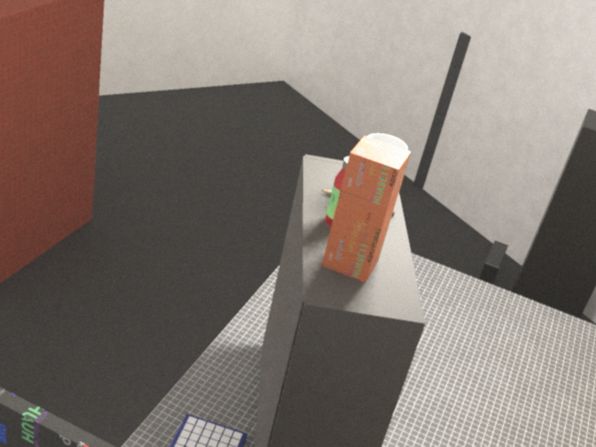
From the lens, the box located at (364, 207) is about 4 feet away.
The distance between the lens and the point at (145, 405) is 9 feet.
Between the point at (381, 371) and the point at (79, 414), the one more in the foreground is the point at (381, 371).
Taking depth into account, the point at (172, 442) and the box located at (364, 207) are 2 feet apart.
In camera coordinates, the point at (307, 314) has a depth of 4 feet.
In camera coordinates, the point at (172, 442) has a depth of 5 feet.
The distance from the camera to the point at (340, 407) is 4 feet.
